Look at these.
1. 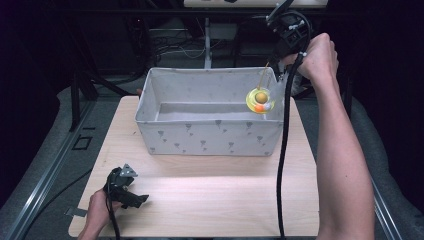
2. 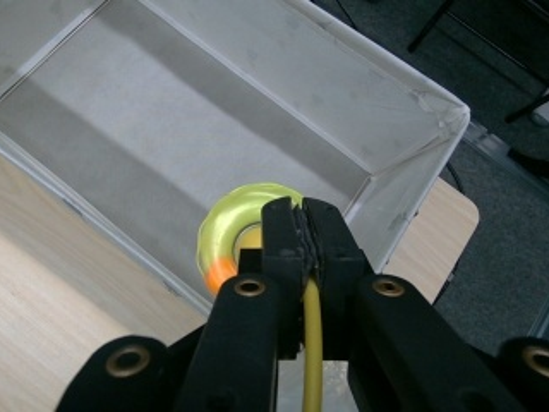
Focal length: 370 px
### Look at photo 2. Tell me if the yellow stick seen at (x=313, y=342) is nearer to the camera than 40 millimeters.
No.

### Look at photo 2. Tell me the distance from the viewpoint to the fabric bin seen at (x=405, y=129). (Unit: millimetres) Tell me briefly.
402 millimeters, roughly.

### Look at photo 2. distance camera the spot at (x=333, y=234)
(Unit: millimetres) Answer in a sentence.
That's 93 millimeters.

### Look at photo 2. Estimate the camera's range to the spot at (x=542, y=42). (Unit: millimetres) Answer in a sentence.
I'd say 1430 millimeters.

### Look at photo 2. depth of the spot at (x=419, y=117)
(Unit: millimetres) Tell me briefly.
Around 377 millimeters.

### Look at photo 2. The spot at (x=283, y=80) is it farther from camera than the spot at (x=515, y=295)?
No.

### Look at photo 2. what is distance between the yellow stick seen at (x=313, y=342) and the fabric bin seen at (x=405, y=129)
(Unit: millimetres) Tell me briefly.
Roughly 370 millimeters.

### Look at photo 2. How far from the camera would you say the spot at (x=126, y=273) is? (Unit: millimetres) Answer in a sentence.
It's about 446 millimeters away.

